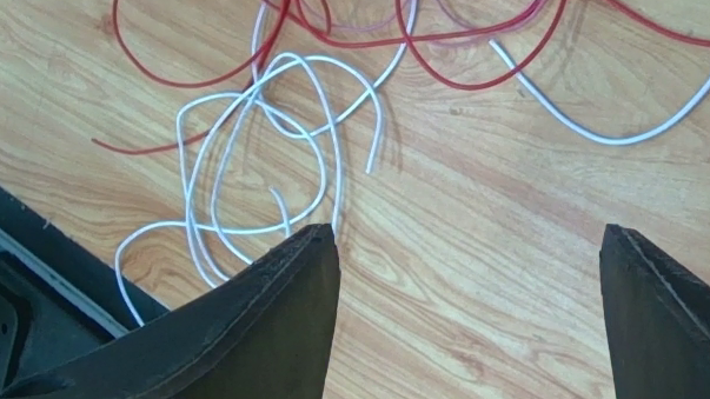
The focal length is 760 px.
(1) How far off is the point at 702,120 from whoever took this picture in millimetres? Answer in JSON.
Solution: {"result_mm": 230}
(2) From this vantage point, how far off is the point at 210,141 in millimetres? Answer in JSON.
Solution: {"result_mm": 367}
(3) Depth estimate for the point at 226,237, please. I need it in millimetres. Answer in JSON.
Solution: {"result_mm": 361}
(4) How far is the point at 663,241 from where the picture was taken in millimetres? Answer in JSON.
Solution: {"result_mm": 240}
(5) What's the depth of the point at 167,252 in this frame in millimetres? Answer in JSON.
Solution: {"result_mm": 389}
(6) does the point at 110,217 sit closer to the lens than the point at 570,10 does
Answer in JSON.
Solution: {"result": false}
